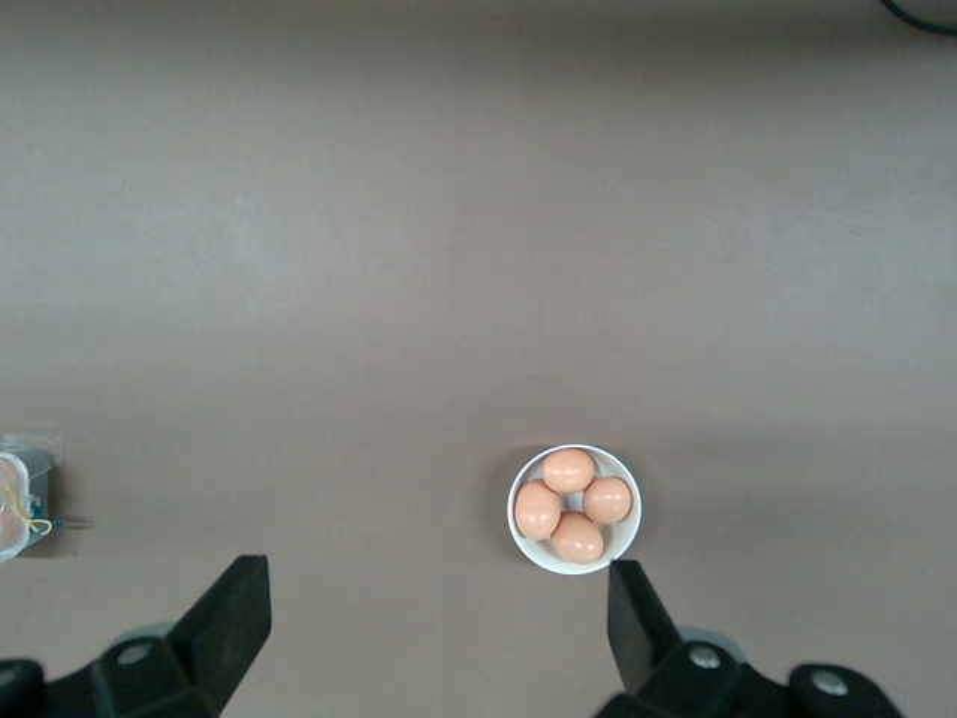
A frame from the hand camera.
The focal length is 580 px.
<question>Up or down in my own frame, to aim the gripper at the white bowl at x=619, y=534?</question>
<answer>Move down.</answer>
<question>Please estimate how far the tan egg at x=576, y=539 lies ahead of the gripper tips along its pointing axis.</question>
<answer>I'd say 329 mm.</answer>
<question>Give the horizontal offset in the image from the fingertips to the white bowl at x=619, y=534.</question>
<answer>Something like 139 mm to the right.</answer>
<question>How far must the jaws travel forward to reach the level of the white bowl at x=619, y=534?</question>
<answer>Roughly 346 mm.</answer>
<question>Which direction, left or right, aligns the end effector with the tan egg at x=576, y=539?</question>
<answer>The answer is right.</answer>
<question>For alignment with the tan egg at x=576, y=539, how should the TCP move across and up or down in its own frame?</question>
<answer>It's 97 mm to the right and 135 mm down.</answer>
